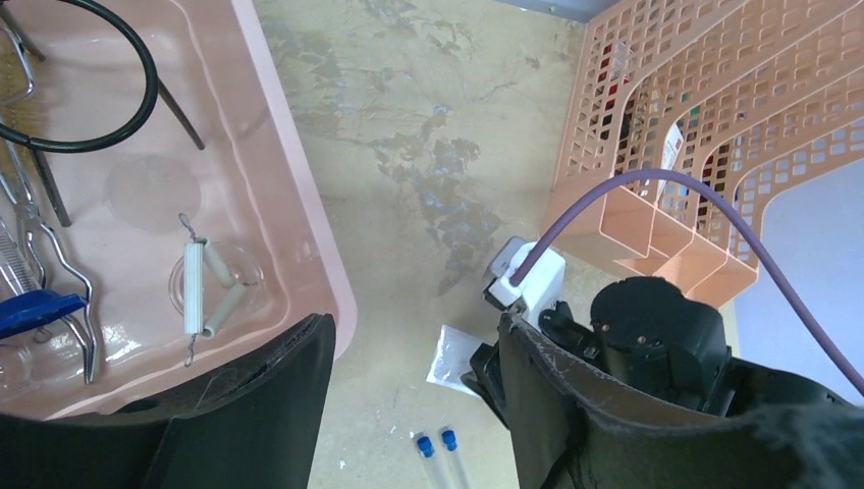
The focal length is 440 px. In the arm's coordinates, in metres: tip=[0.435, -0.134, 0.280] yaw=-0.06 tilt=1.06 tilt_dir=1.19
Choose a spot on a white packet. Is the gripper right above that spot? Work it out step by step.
White packet: at (457, 346)
Going straight down, the gripper lands at: (276, 315)
Error right in the image ≈ 0.185 m
Error up in the image ≈ -0.031 m
Image right, in the arm's axes = (cos(yaw), sin(yaw)) = (cos(-0.06), sin(-0.06)) = (0.998, -0.060)
Image up, in the arm's axes = (-sin(yaw), cos(yaw)) = (0.060, 0.998)
Move = error right × image right + error up × image up = 0.185 × (0.998, -0.060) + (-0.031) × (0.060, 0.998) = (0.183, -0.042) m
Target = tip + move = (0.435, -0.134) + (0.183, -0.042) = (0.618, -0.176) m
Distance to move = √(0.183² + (-0.042)²) = 0.188 m
Lined up (within 0.02 m)? 0.188 ≥ 0.02, so no
